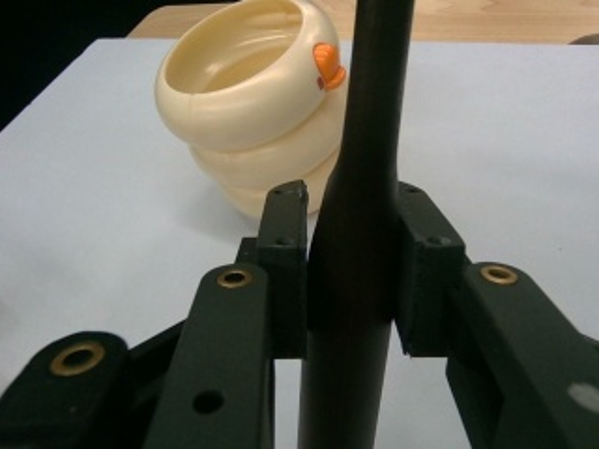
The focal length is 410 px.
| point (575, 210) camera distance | 20cm. |
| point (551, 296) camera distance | 18cm. |
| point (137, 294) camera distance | 27cm. |
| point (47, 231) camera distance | 34cm. |
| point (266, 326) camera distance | 7cm. |
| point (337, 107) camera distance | 21cm. |
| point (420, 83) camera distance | 29cm. |
